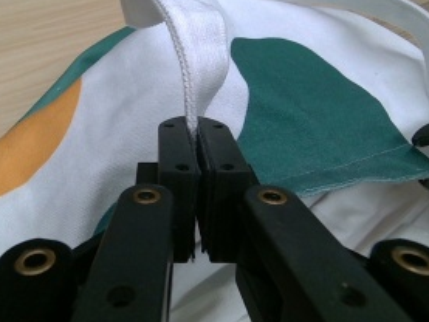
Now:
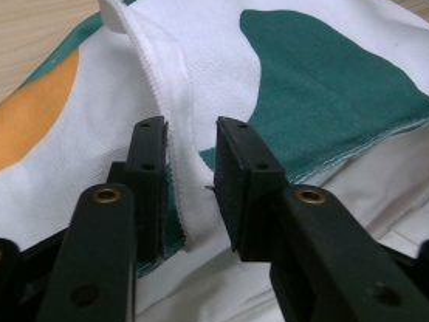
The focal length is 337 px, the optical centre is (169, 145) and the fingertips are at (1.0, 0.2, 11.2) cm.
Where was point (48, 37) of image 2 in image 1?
[54, 63]
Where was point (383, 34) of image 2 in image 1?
[365, 62]
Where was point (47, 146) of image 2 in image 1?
[50, 167]
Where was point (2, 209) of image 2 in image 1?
[8, 228]
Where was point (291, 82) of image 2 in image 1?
[276, 109]
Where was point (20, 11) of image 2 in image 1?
[28, 38]
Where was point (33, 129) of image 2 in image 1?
[38, 153]
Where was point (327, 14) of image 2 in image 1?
[313, 41]
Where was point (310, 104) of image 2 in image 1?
[292, 130]
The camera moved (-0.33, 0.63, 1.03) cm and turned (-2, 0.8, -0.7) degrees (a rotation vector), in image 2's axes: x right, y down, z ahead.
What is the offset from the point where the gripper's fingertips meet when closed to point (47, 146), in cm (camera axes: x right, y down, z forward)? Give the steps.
Same point in image 1: (50, 167)
Lens distortion: small
With the camera's turn undone = (50, 167) rotated by (2, -0.8, 0.7) degrees = (45, 154)
Shift in y = 154 - 146 = 8 px, too small to triangulate
Depth ≈ 17.2 cm
Right of the camera = (x - centre x) × depth / focal length = (47 - 169) × 17.2 / 337 = -6.2 cm
Down from the camera = (y - centre y) × depth / focal length = (146 - 145) × 17.2 / 337 = 0.1 cm
From the fingertips = (right, down, depth) - fingertips = (-6.2, 0.1, 17.2) - (1.0, 0.2, 11.2) = (-7.2, -0.1, 6.0) cm
Between the fingers? no
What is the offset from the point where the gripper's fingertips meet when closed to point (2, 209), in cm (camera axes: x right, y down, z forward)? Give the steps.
Same point in image 1: (8, 228)
Lens distortion: small
With the camera's turn undone = (8, 228) rotated by (2, -0.8, 0.7) degrees = (3, 214)
Shift in y = 214 - 209 = 5 px, too small to triangulate
Depth ≈ 15.8 cm
Right of the camera = (x - centre x) × depth / focal length = (2 - 169) × 15.8 / 337 = -7.8 cm
Down from the camera = (y - centre y) × depth / focal length = (209 - 145) × 15.8 / 337 = 3.0 cm
From the fingertips = (right, down, depth) - fingertips = (-7.8, 3.0, 15.8) - (1.0, 0.2, 11.2) = (-8.8, 2.8, 4.6) cm
Between the fingers? no
